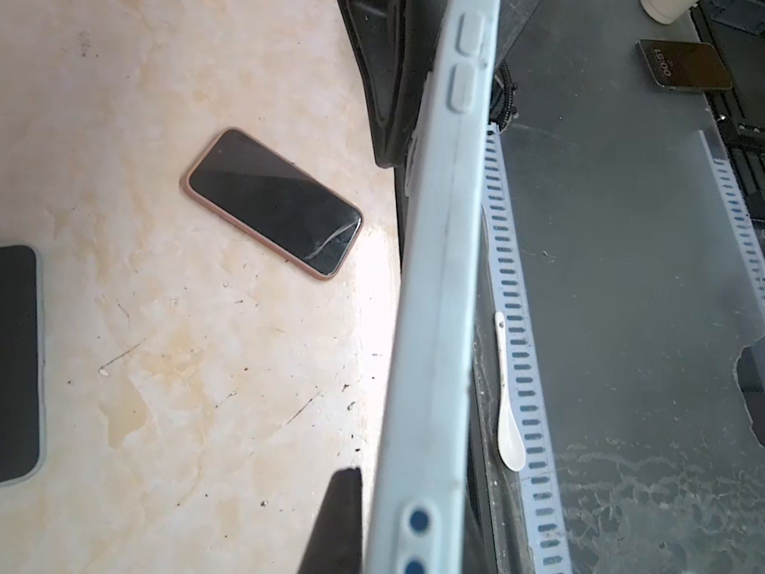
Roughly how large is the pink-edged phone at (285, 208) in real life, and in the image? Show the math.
Physical size ≈ 15.0 cm
Edge pixels: (203, 154), (348, 250)
Apparent size = √((348 − 203)² + (250 − 154)²) = 174 px
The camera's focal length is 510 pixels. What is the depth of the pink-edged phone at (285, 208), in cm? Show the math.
Depth = focal length × physical size / apparent size = 510 × 15.0 / 174 = 44.0 cm
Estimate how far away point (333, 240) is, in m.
0.46
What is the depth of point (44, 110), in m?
0.42
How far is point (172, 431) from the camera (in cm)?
36.3
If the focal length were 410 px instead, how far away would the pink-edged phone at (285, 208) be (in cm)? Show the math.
Depth = focal length × physical size / apparent size = 410 × 15.0 / 174 = 35.3 cm
